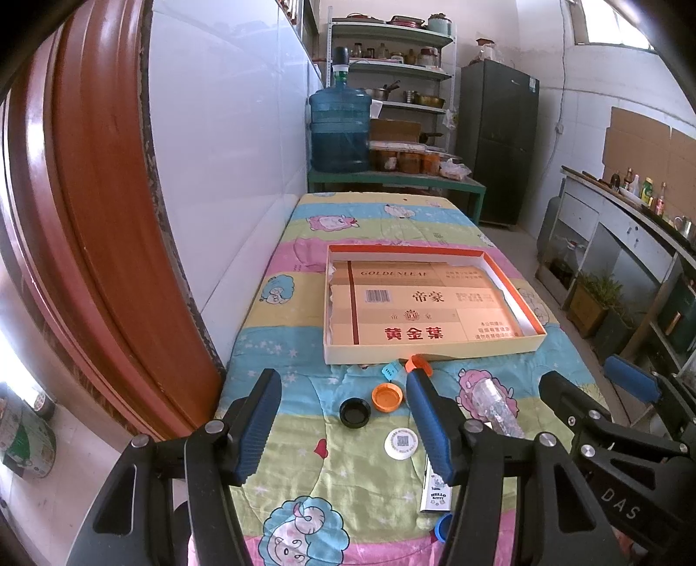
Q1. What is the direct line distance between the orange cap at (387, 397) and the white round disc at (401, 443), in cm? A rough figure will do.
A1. Around 6 cm.

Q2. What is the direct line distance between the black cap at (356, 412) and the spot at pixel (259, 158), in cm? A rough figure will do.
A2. Around 42 cm.

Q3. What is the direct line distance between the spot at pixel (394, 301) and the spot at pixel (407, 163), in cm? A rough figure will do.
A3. Around 96 cm.

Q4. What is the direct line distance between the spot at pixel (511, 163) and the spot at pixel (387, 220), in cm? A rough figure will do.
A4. Around 193 cm.

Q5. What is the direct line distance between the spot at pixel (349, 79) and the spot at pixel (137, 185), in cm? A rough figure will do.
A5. Around 241 cm.

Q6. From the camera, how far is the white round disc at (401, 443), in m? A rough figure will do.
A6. Looks like 0.21 m.

